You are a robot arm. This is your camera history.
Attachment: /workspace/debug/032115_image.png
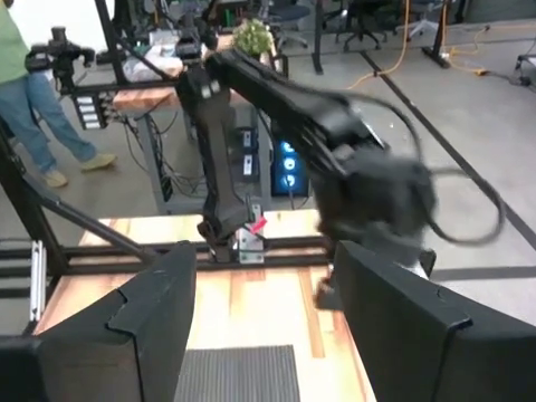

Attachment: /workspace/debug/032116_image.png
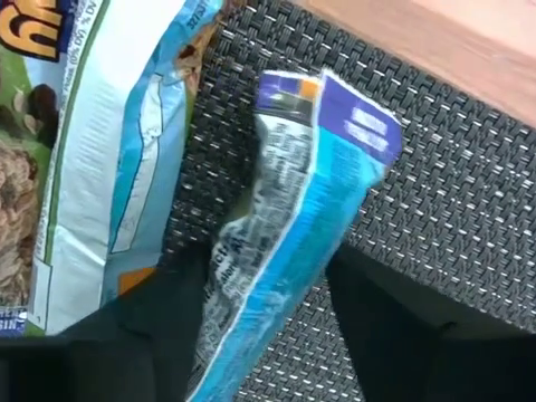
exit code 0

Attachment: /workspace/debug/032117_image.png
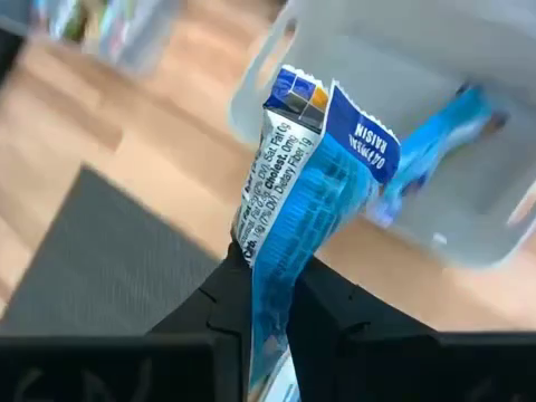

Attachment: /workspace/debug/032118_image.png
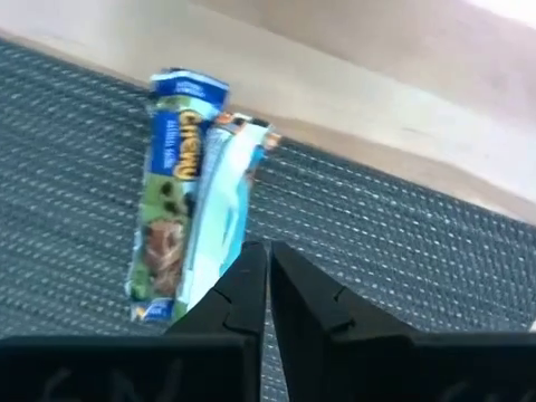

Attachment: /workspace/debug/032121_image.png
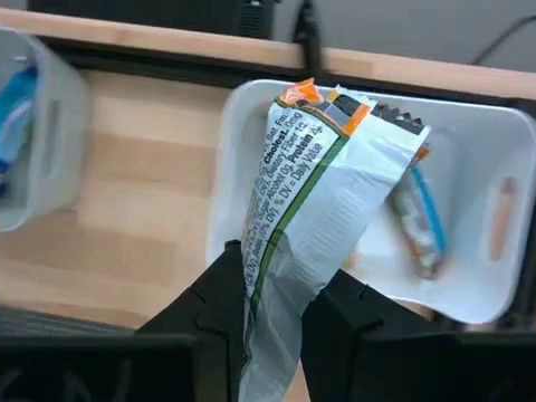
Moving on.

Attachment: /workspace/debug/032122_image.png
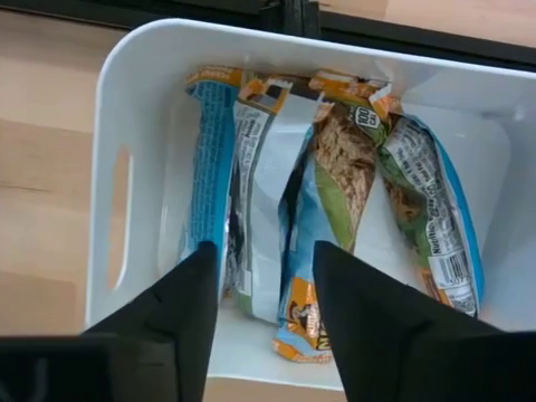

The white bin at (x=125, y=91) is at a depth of 11.6 centimetres.
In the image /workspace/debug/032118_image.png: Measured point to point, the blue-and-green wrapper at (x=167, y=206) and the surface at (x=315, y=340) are 12.7 centimetres apart.
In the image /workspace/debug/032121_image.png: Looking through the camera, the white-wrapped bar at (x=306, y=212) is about 7.7 centimetres away.
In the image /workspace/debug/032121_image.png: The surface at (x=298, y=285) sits 7.9 centimetres from the camera.
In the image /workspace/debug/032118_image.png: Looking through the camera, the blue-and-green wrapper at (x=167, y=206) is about 17.8 centimetres away.
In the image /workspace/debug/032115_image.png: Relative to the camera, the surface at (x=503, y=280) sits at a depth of 183.1 centimetres.
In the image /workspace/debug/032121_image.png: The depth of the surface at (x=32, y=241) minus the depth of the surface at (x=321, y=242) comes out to 24.6 centimetres.
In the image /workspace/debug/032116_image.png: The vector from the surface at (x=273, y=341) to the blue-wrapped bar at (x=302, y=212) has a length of 6.6 centimetres.
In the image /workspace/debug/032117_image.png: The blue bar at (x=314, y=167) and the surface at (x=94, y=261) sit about 35.1 centimetres from each other.
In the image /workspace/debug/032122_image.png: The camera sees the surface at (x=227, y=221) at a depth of 15.7 centimetres.
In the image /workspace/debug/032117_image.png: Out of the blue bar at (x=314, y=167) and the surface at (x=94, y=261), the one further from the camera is the surface at (x=94, y=261).
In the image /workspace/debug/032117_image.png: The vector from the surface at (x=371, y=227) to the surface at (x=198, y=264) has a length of 15.7 centimetres.
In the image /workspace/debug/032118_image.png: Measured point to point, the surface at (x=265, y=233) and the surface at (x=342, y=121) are 7.3 centimetres apart.
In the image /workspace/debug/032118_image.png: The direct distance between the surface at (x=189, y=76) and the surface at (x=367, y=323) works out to 14.2 centimetres.
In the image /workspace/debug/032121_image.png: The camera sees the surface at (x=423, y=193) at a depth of 28.9 centimetres.
